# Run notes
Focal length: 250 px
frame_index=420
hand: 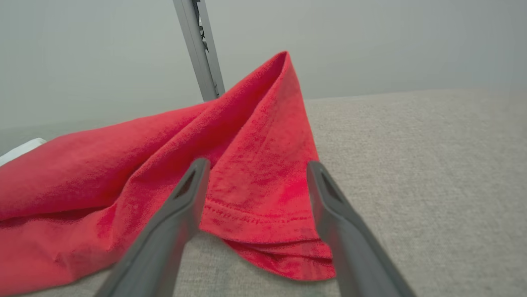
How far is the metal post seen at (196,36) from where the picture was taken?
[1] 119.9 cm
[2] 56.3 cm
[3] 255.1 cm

[2]

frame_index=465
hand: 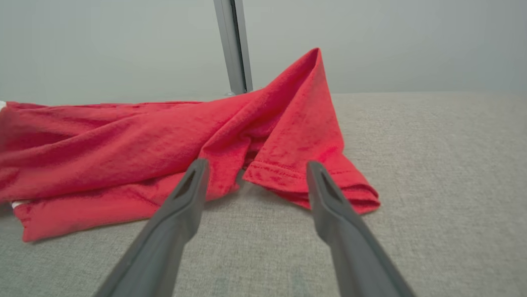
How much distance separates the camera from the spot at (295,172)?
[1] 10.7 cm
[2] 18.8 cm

[2]

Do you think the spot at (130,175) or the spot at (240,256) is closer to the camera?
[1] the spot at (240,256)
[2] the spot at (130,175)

[1]

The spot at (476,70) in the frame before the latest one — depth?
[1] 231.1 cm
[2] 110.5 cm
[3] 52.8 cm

[3]

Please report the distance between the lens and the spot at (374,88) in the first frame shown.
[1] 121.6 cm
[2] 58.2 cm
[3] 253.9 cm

[2]

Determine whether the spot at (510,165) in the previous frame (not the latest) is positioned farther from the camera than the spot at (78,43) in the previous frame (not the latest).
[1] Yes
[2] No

[2]

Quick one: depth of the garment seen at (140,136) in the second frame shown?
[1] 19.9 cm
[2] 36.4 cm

[1]

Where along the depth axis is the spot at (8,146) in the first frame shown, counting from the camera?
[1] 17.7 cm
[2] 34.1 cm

[2]

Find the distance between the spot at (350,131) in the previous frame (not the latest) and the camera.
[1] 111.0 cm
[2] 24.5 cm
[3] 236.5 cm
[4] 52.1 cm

[2]

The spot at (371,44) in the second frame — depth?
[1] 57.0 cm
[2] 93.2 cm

[1]

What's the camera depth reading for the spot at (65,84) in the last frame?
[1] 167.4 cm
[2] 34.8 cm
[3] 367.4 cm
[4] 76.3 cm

[4]

